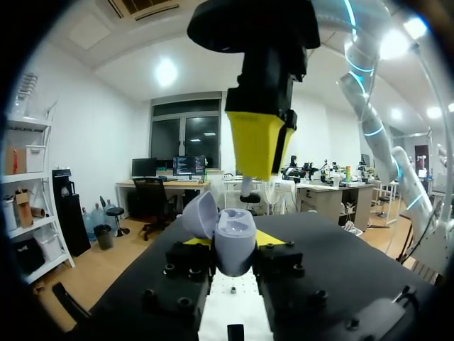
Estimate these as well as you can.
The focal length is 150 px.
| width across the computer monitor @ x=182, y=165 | 0.32 metres. |
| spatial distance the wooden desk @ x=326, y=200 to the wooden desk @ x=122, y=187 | 3.21 metres. |
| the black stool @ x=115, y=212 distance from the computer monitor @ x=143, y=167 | 1.08 metres. |
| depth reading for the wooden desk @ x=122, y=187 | 2.24 metres. |
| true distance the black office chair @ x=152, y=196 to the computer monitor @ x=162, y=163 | 1.47 metres. |
